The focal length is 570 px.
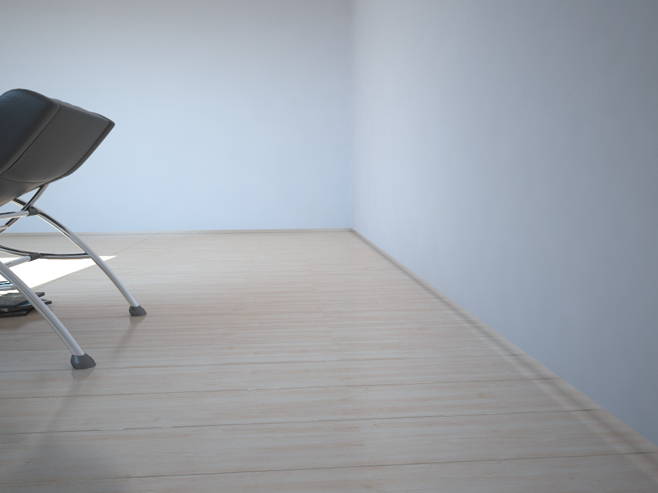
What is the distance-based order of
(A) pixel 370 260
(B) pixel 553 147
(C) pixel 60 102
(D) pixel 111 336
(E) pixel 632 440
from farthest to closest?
(A) pixel 370 260
(D) pixel 111 336
(C) pixel 60 102
(B) pixel 553 147
(E) pixel 632 440

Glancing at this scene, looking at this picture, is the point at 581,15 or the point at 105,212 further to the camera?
the point at 105,212

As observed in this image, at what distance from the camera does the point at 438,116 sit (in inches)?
119

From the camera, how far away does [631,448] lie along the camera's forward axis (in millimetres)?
1366

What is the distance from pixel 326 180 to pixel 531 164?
16.4ft

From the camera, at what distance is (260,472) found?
1267 millimetres

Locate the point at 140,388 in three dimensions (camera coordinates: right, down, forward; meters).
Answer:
(-0.59, 0.44, 1.78)

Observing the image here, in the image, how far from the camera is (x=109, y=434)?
57.5 inches

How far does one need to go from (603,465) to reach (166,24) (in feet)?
21.2

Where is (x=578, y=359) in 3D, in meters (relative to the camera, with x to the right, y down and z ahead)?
(0.71, 0.32, 1.63)

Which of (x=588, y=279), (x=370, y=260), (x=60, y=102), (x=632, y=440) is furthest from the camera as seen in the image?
(x=370, y=260)

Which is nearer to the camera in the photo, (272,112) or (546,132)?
(546,132)

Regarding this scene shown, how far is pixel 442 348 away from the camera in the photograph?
7.13 feet

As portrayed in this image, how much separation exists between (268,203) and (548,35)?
5.21 m

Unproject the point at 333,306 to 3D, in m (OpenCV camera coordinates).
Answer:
(0.02, 0.30, 2.89)

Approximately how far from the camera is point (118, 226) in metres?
6.68

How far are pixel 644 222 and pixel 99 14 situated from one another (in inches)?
258

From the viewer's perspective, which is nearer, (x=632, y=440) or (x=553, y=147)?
(x=632, y=440)

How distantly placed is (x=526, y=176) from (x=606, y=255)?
545mm

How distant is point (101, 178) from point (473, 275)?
210 inches

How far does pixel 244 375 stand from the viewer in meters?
1.89

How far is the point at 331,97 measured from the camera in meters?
6.70

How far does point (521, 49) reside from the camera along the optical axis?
1976 millimetres
